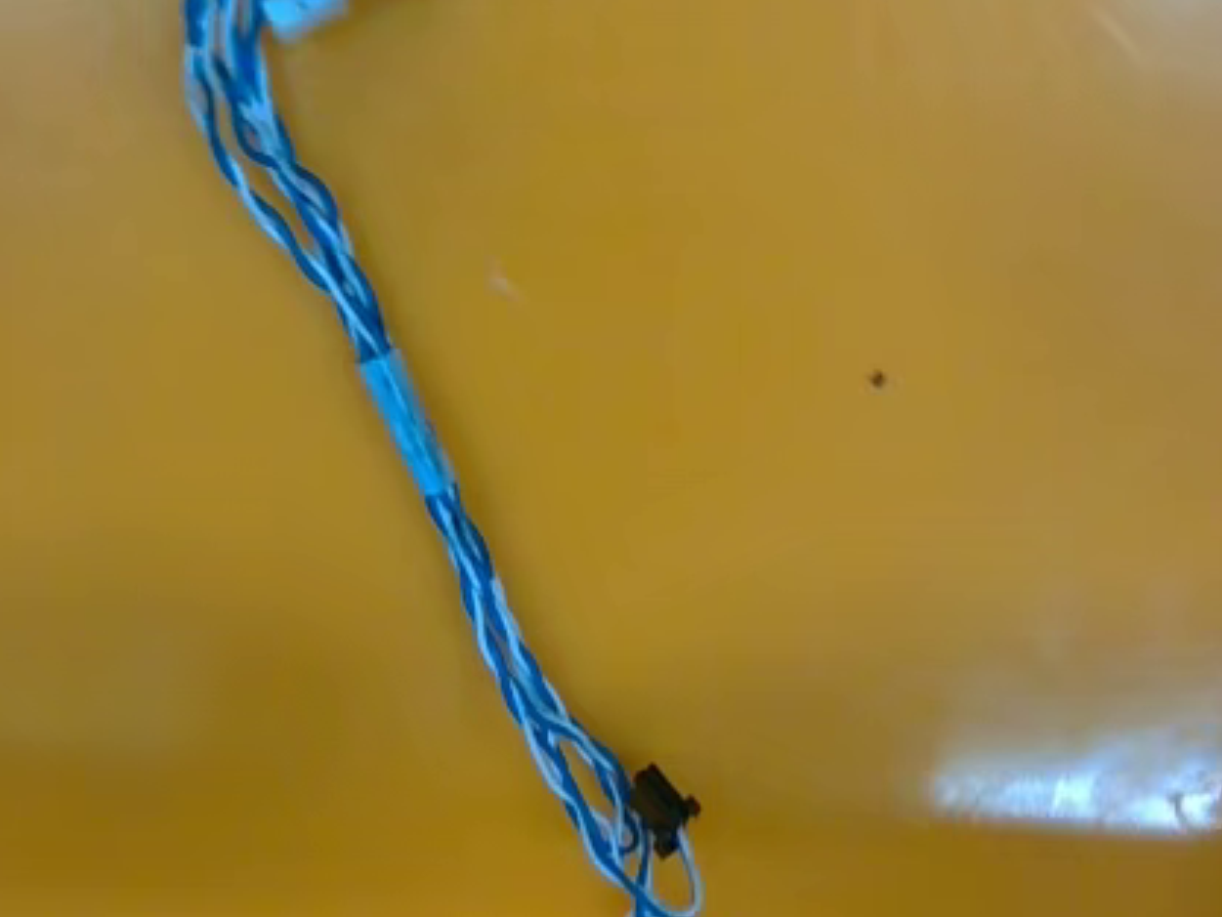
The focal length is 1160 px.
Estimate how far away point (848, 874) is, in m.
0.182
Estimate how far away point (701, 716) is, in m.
0.172
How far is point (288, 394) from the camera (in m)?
0.154
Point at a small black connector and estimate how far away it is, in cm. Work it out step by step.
Position in the image: (657, 804)
Opposite edges: (632, 789), (681, 831)
Size in pixels = sqrt((681 - 632)^2 + (831 - 789)^2) = 65 px
Physical size: about 1.0 cm
Depth = focal length * physical size / size in pixels = 1160 * 1.0 / 65 = 17.8 cm
